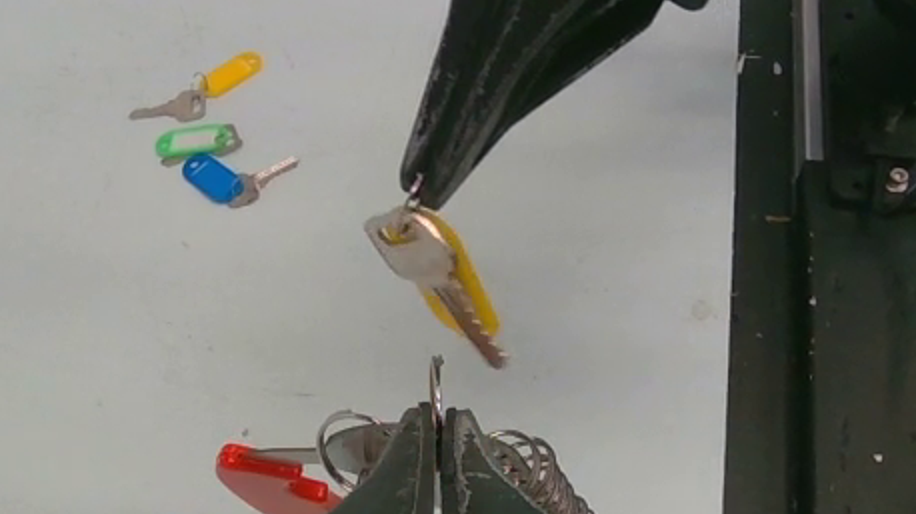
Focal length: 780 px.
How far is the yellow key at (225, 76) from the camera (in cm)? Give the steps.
Actual size ≈ 4.5 cm
Edge pixels: (205, 89), (260, 56)
Apparent size = √((260 − 205)² + (89 − 56)²) = 64 px
Distance = focal length × actual size / apparent size = 780 × 4.5 / 64 = 54.8 cm
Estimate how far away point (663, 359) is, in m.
0.424
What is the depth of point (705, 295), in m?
0.440
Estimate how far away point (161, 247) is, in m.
0.483
